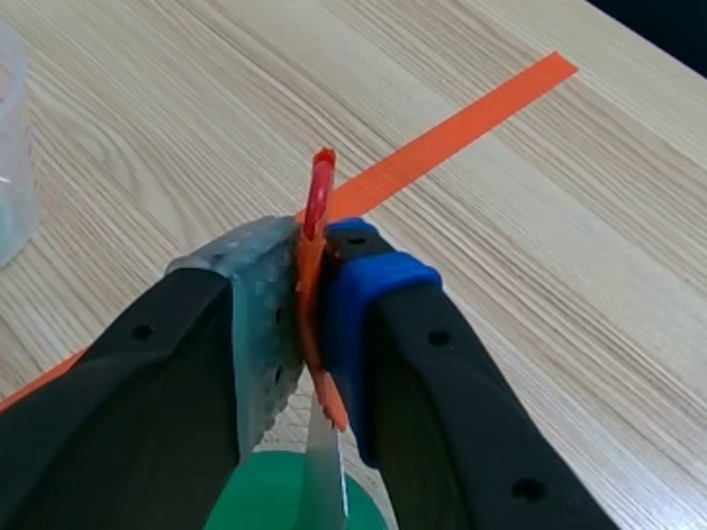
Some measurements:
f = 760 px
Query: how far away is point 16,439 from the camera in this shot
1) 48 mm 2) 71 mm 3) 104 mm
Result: 2
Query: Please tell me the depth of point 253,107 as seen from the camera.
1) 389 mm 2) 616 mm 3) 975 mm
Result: 1
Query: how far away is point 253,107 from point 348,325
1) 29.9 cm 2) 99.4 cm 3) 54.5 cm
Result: 1
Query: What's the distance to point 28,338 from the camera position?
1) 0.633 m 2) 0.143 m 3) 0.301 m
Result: 3
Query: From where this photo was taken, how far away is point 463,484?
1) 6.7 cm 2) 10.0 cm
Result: 1
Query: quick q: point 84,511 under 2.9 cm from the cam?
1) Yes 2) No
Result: 2
